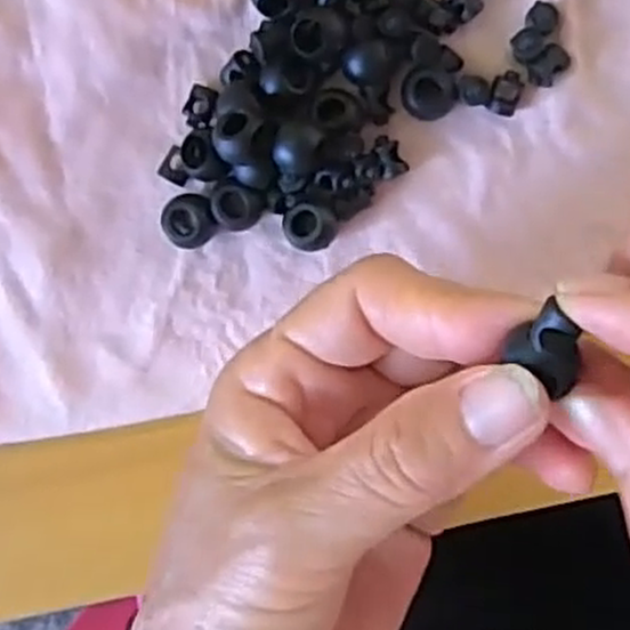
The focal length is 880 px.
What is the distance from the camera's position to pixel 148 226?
0.872ft

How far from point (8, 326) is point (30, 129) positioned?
0.193 ft

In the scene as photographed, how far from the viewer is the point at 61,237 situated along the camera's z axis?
0.265 meters

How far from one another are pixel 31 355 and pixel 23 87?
0.259ft

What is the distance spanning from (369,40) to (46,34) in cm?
9.6

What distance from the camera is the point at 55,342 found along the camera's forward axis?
27.2 centimetres

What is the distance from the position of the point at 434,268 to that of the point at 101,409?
4.16 inches

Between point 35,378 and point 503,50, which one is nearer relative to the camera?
point 503,50

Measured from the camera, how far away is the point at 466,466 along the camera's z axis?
0.173 meters

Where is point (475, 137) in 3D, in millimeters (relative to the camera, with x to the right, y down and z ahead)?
(46, -52, 249)

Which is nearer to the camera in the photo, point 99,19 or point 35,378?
point 99,19

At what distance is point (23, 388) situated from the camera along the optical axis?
27.6 centimetres

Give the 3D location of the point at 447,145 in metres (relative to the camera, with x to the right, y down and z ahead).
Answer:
(0.039, -0.050, 0.250)

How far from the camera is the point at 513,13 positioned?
241 millimetres

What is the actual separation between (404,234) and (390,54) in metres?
0.052

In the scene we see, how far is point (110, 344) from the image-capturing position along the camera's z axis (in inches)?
10.66

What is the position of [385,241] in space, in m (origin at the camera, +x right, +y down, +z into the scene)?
(0.021, -0.022, 0.257)

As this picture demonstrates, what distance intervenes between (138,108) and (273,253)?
0.192ft

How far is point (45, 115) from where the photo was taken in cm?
26.1

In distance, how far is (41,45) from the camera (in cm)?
25.7
